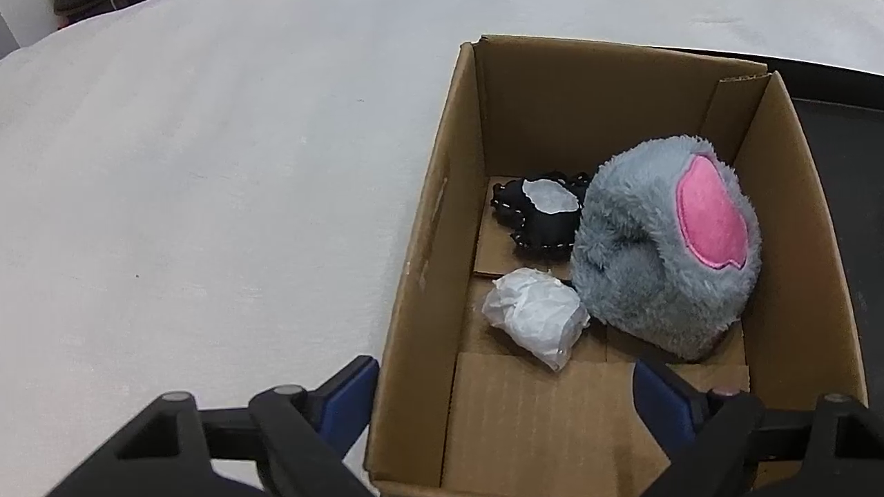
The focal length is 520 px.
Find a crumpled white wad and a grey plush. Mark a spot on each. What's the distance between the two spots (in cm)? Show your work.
Crumpled white wad: pixel (535, 315), depth ≈ 19.5 cm
Grey plush: pixel (666, 259), depth ≈ 17.0 cm
Gap across the image ≈ 4.9 cm
Depth gap = 19.5 − 17.0 = 2.5 cm
Distance = √(gap across the image² + depth gap²) = √(4.9² + 2.5²) = 5.5 cm
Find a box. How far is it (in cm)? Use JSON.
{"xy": [548, 427], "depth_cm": 19.8}
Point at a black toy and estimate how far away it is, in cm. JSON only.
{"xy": [539, 221], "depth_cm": 23.2}
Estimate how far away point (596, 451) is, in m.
0.190
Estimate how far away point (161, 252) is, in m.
0.283
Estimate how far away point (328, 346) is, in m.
0.237
